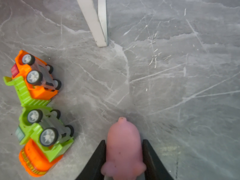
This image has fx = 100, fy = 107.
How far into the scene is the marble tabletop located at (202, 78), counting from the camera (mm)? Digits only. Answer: 111
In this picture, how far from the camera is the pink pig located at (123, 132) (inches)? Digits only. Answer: 3.3
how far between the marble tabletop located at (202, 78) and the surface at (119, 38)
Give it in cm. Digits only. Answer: 10.9
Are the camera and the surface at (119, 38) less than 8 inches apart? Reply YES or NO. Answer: YES
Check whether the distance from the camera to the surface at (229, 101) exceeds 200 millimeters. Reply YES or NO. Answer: NO
